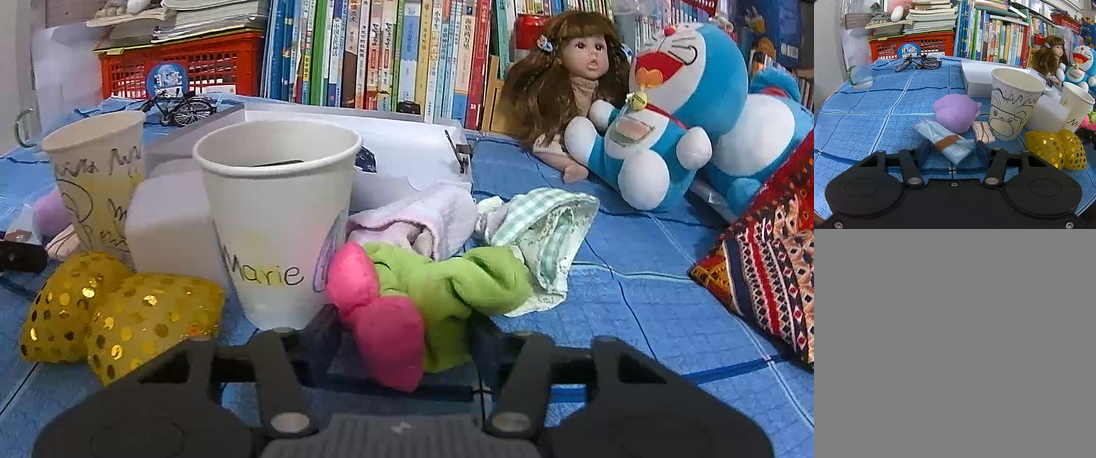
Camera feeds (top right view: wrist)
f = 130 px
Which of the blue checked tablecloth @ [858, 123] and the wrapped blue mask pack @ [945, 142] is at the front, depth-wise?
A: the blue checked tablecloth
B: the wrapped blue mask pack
B
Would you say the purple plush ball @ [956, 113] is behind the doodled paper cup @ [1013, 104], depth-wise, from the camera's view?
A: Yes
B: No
A
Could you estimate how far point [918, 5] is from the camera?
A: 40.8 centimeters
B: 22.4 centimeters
A
